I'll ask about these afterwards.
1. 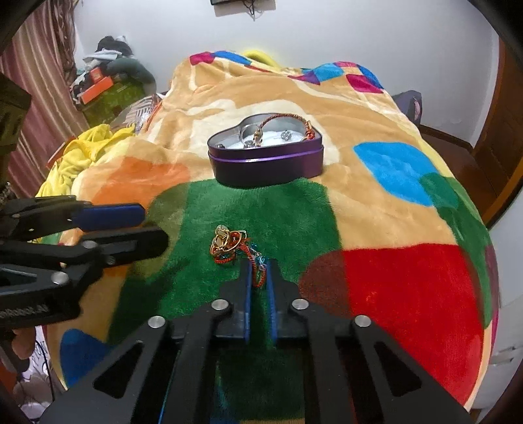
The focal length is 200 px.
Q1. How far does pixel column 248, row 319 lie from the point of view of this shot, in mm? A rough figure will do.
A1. 73

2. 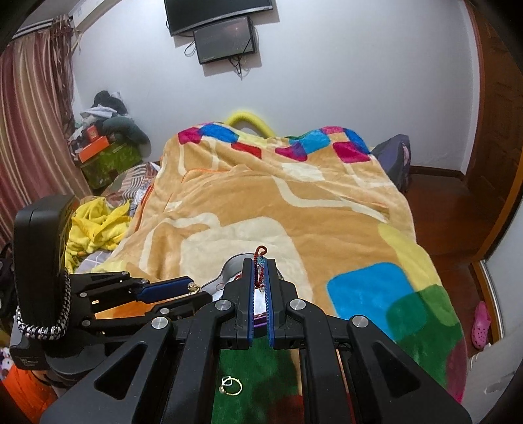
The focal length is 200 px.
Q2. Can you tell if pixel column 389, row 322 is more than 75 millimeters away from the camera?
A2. yes

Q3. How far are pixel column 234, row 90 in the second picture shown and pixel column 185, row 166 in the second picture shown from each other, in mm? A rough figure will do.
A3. 962

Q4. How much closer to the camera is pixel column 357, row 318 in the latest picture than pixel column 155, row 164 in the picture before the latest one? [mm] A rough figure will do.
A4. 148

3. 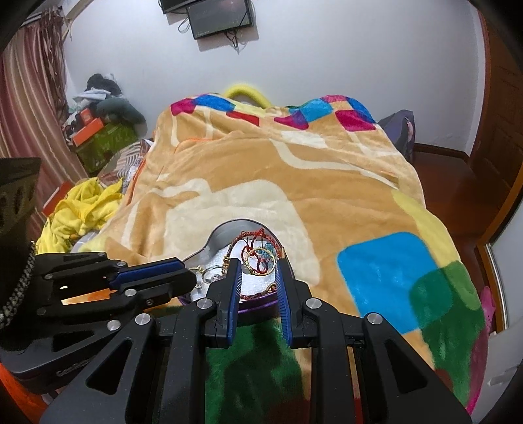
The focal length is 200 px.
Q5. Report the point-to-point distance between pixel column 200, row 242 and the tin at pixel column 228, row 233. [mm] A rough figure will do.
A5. 51

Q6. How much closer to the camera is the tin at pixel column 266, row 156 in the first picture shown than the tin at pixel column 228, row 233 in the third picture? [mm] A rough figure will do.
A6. 48

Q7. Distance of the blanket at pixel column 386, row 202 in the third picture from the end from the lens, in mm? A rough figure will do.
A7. 131

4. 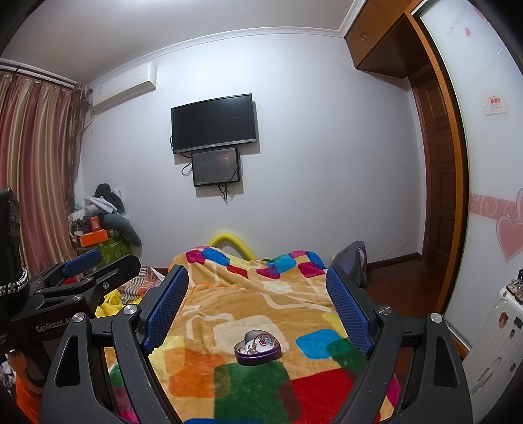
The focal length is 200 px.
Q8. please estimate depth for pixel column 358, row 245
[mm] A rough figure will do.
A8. 1505

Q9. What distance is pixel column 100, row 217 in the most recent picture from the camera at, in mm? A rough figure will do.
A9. 1425

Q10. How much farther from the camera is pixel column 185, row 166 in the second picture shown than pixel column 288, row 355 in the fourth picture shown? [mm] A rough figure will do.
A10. 245

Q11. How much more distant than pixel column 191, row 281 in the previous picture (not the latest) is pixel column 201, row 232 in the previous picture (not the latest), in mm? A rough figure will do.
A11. 106

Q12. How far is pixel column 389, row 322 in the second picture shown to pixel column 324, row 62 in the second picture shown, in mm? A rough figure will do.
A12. 1432

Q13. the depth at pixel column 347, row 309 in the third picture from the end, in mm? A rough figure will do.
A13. 181

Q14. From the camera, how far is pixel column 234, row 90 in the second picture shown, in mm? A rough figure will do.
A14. 1231

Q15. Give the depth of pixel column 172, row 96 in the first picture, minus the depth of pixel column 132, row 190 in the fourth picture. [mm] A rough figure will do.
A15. -1210

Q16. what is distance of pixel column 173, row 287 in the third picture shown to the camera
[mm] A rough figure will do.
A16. 122

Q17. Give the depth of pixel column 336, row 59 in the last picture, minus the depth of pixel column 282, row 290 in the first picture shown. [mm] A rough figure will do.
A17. 1337

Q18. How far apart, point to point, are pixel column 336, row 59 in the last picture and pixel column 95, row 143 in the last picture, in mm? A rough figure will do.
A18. 2742

